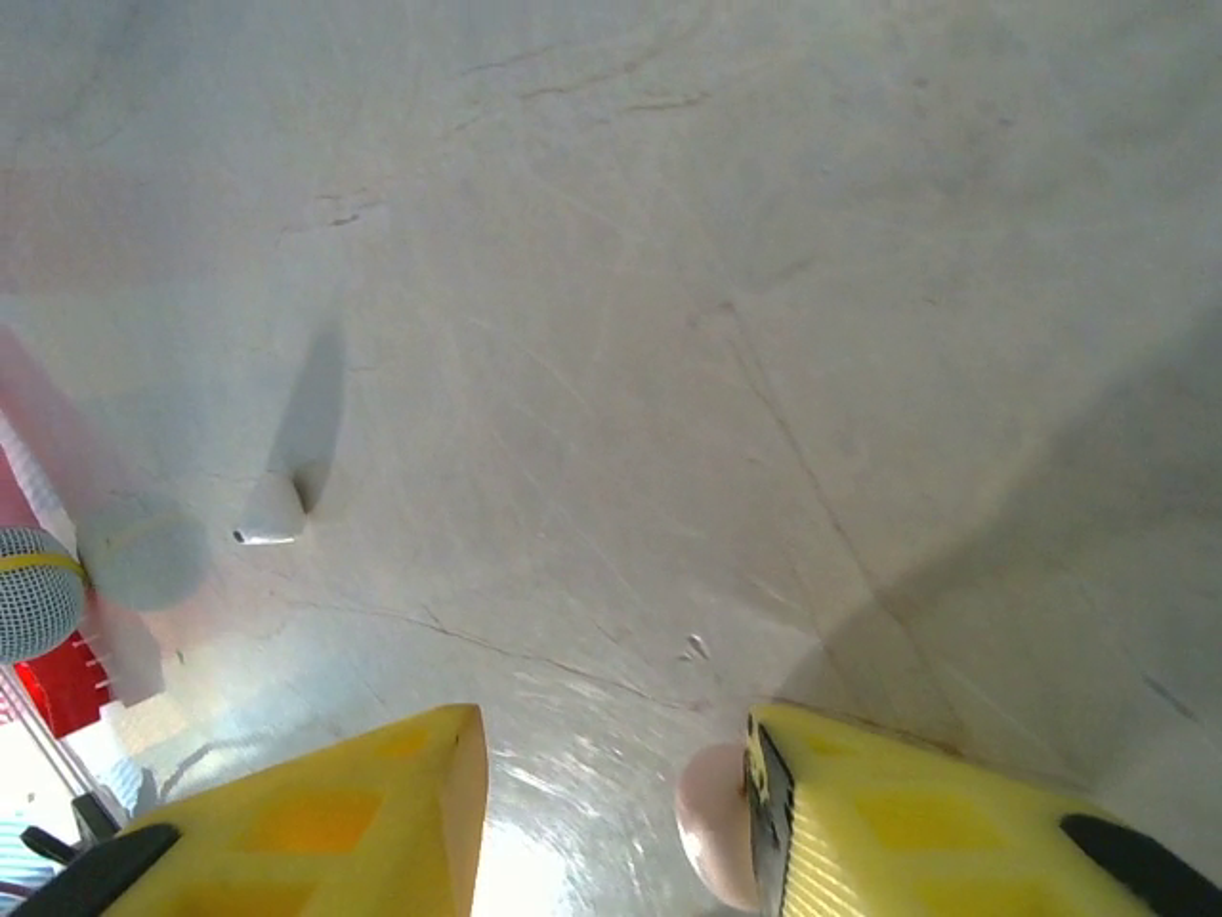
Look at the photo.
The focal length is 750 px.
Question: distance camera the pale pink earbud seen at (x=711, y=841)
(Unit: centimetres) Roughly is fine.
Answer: 10 centimetres.

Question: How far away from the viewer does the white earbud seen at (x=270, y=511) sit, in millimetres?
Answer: 167 millimetres.

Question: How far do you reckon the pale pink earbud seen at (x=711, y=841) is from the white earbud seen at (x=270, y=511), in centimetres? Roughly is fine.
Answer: 12 centimetres.

